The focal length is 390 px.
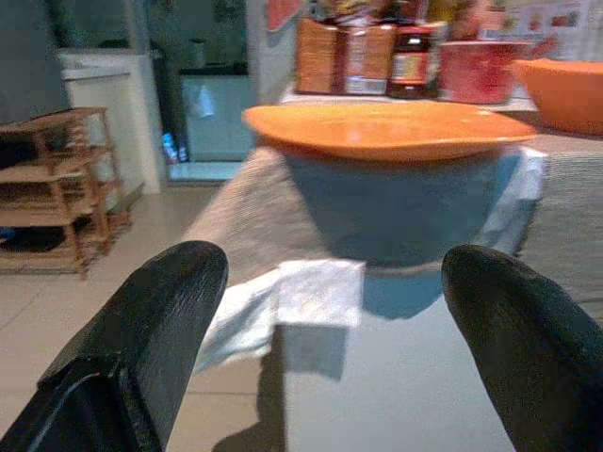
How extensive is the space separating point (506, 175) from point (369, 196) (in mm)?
105

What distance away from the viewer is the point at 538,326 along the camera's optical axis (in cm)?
6.6

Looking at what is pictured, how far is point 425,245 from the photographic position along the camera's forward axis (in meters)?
0.308

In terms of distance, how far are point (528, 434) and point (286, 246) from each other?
0.248 meters

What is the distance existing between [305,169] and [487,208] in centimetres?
14.7

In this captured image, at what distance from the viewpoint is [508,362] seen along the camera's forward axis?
7.5 cm

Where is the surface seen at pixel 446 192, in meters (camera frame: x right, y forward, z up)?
(0.107, 0.290, 0.024)

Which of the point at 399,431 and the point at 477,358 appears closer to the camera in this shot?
the point at 477,358

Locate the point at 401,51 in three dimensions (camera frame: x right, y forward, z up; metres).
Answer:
(0.157, 0.620, 0.281)

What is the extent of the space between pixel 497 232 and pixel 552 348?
0.287m

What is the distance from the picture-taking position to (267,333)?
31.9 cm

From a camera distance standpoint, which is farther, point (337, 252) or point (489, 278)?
point (337, 252)

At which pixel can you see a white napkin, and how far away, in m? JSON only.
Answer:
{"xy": [315, 291], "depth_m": 0.319}

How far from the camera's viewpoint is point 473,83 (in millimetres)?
555

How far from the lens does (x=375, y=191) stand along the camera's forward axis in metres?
0.290

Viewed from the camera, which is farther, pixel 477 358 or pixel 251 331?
pixel 251 331

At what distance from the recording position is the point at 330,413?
0.444 meters

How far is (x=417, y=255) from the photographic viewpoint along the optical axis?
31.2 centimetres
